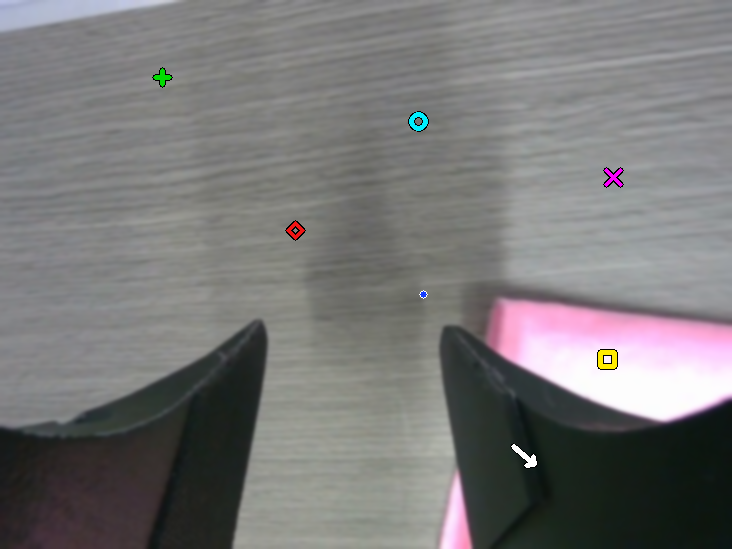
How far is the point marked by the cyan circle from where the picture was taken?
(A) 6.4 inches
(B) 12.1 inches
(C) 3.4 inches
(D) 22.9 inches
A

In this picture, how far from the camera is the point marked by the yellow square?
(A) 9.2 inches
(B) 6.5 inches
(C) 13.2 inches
B

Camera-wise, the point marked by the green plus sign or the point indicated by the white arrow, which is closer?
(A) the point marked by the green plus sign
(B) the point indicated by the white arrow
B

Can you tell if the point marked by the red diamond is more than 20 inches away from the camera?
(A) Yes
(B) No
B

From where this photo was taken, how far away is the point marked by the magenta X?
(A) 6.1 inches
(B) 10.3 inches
A

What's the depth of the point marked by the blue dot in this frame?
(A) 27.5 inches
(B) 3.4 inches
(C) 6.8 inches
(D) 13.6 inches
C

